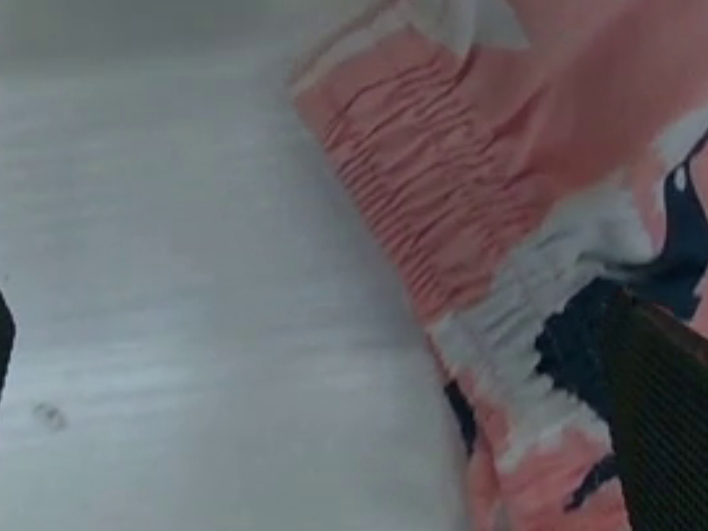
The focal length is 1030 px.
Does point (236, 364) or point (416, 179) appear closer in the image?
point (416, 179)

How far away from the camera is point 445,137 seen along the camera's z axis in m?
0.190

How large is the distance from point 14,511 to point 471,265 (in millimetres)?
111

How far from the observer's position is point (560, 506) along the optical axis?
0.712ft

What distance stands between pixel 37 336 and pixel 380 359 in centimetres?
7.0

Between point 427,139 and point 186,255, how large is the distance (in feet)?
0.173

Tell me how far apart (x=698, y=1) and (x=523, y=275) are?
0.194 ft

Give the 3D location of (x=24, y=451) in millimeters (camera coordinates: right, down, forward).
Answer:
(-68, 38, 215)

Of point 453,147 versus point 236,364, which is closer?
point 453,147

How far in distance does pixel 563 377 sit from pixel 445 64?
65 millimetres

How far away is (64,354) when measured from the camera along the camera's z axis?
20.7 cm

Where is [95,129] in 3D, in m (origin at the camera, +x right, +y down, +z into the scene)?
(-0.048, -0.025, 0.189)

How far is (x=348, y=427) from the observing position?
227mm

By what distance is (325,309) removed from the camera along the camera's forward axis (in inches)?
8.40

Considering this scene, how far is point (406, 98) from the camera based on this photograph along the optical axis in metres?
0.188

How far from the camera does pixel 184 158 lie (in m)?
0.194

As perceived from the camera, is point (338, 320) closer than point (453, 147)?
No

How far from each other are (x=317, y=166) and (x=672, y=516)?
0.105m

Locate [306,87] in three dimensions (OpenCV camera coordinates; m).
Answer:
(-0.009, -0.033, 0.189)

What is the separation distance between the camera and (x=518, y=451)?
0.209 metres

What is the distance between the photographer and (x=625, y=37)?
0.183 metres
